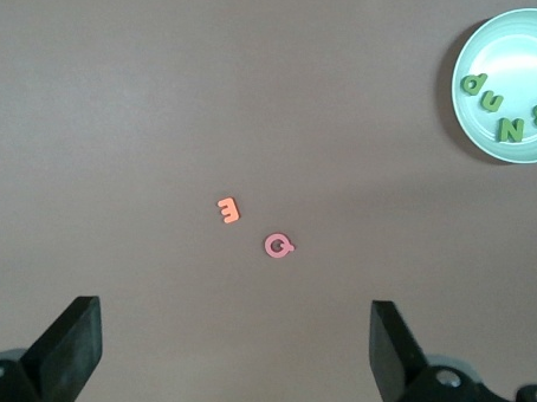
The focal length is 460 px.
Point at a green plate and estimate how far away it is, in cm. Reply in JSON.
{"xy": [528, 73], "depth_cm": 60.6}
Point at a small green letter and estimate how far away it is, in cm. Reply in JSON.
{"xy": [472, 84], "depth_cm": 60.0}
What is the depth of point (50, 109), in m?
0.601
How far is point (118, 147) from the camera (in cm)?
60.6
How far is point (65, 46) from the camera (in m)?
0.594
